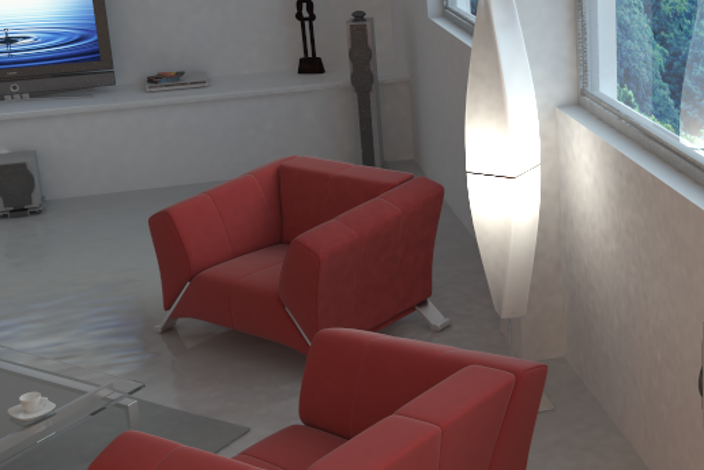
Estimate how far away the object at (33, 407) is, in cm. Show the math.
Edge pixels: (8, 409), (55, 408)
Real span ≈ 18.2 cm
Apparent span = √((55 - 8)² + (409 - 408)²) = 47 px
Focal length ≈ 1210 px
Depth = focal length × real span / apparent span = 1210 × 18.2 / 47 = 468.6 cm
